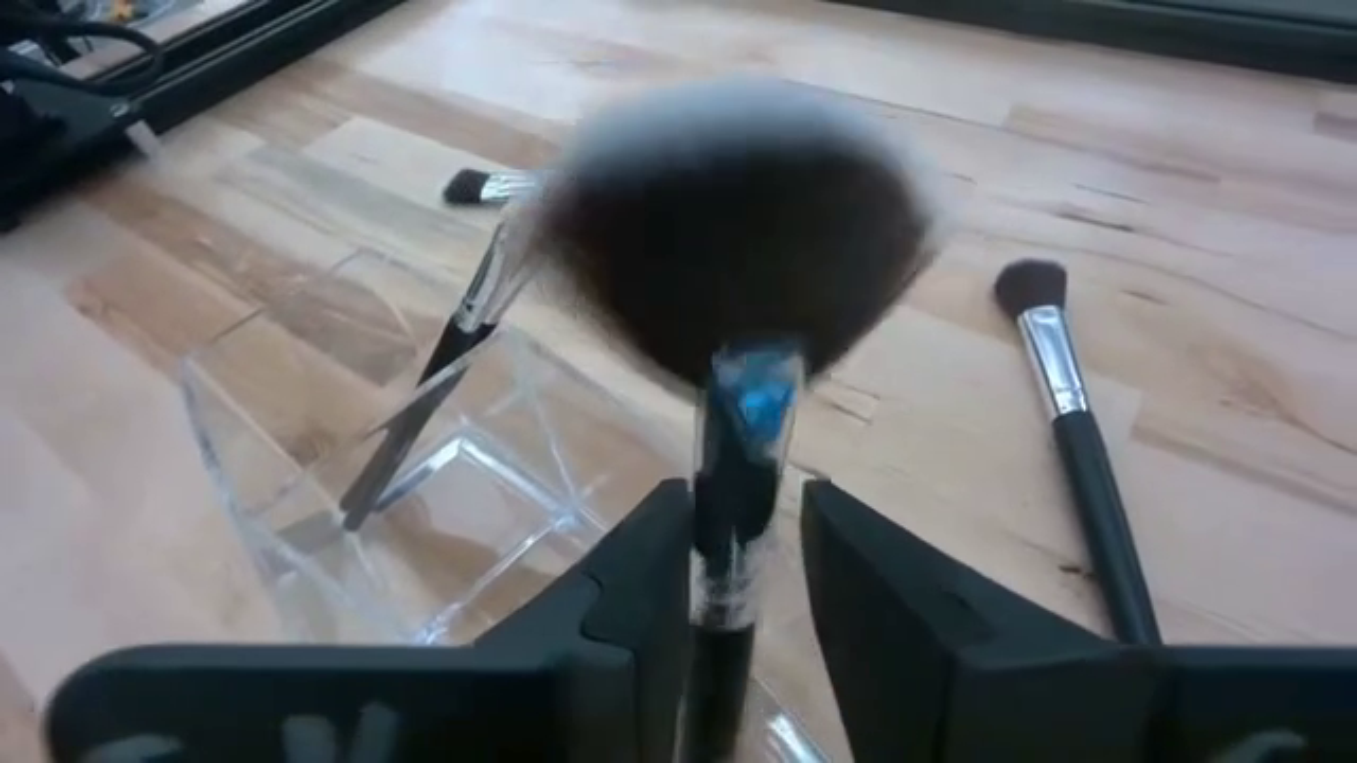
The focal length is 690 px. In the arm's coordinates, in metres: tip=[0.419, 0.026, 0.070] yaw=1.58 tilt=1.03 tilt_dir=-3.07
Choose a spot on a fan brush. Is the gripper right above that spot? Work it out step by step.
Fan brush: at (732, 236)
Going straight down, the gripper lands at: (748, 502)
Gap right in the image ≈ 0.000 m
Gap up in the image ≈ 0.019 m
Image right, in the arm's axes = (cos(yaw), sin(yaw)) = (cos(1.58), sin(1.58)) = (-0.009, 1.000)
Image up, in the arm's axes = (-sin(yaw), cos(yaw)) = (-1.000, -0.009)
Move = gap right × image right + gap up × image up = 0.000 × (-0.009, 1.000) + 0.019 × (-1.000, -0.009) = (-0.019, 0.000) m
Goal = tip + move = (0.419, 0.026) + (-0.019, 0.000) = (0.400, 0.026) m
Length of the move = √((-0.019)² + 0.000²) = 0.019 m
Lined up (within 0.02 m)? 0.019 < 0.02, so yes
